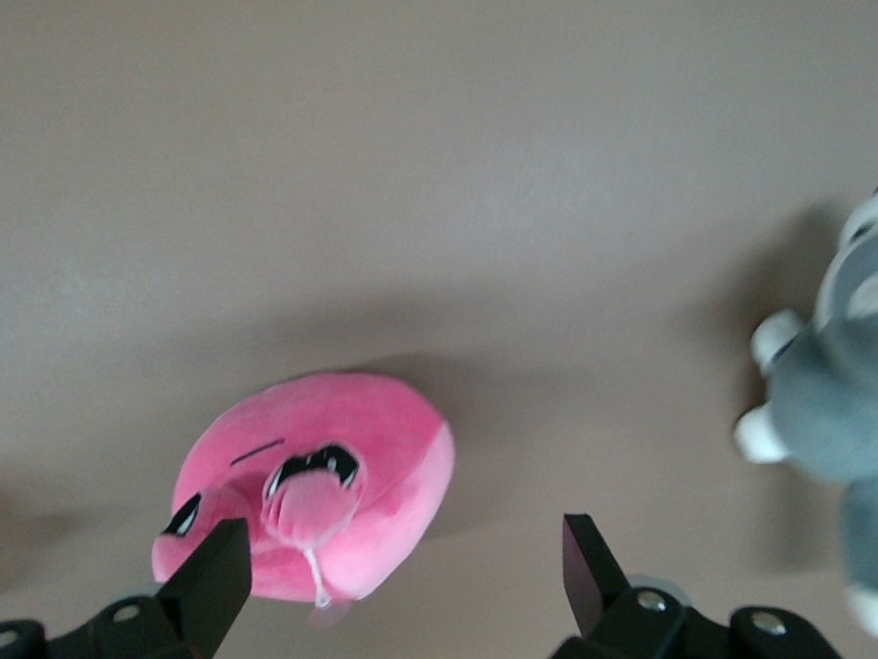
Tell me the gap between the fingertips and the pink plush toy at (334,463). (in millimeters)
104mm

